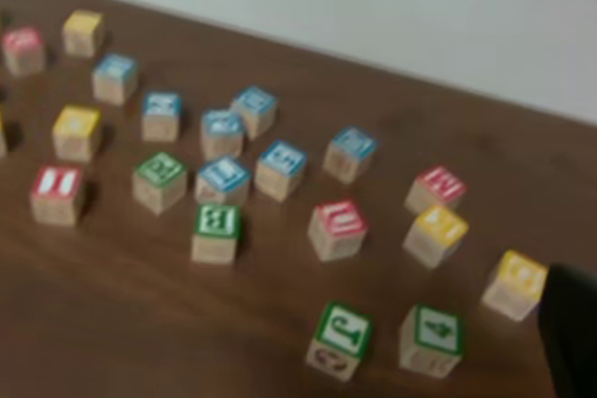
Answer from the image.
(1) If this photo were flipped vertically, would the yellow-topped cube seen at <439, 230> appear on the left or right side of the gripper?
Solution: Right
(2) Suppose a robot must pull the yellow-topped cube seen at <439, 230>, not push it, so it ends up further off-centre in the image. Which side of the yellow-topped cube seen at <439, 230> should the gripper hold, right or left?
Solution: Right
